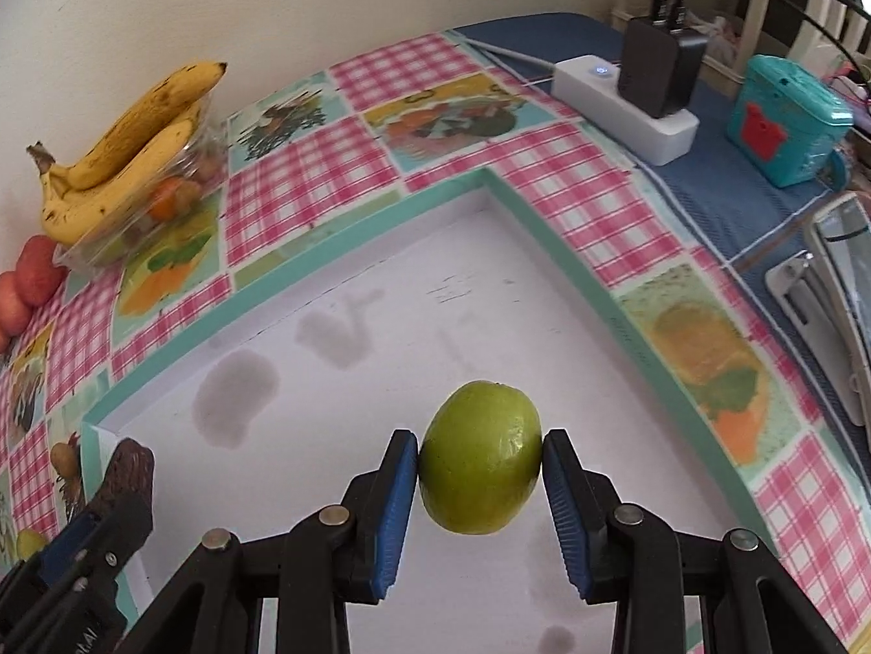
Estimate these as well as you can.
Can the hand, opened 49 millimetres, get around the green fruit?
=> Yes
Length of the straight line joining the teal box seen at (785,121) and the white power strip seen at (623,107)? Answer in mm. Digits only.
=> 122
